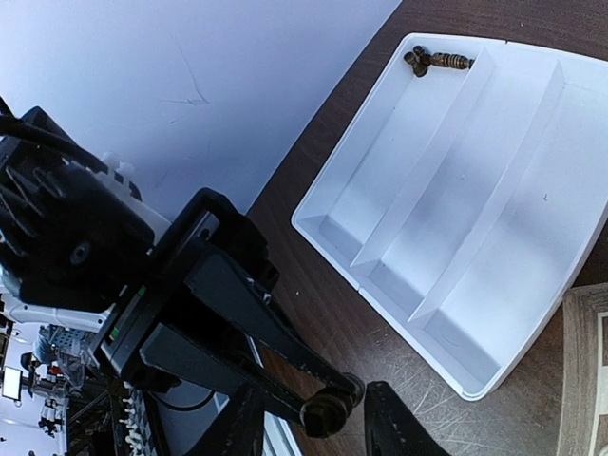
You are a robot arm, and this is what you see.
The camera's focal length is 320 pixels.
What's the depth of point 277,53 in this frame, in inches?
Roughly 18.3 inches.

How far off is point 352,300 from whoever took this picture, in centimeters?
I'd say 31.9 centimeters.

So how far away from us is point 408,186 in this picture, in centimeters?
Around 28.3 centimeters.

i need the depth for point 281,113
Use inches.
Maybe 20.7 inches.

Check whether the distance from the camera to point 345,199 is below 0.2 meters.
Nope

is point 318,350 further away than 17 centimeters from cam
Yep

